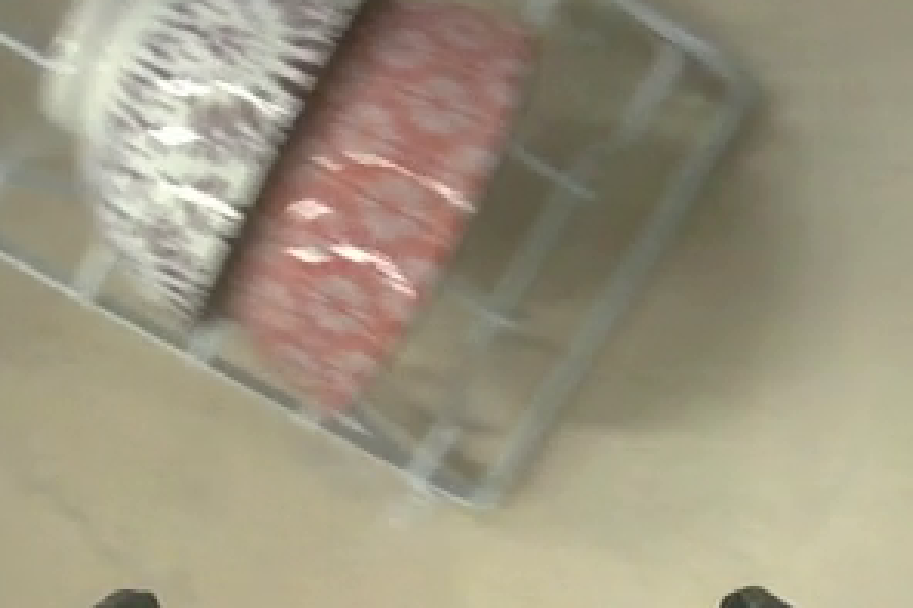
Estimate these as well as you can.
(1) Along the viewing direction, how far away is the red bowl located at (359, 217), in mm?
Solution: Approximately 276 millimetres
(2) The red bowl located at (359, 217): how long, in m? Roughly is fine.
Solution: Approximately 0.10 metres
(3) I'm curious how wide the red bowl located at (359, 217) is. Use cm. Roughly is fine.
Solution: Approximately 5 centimetres
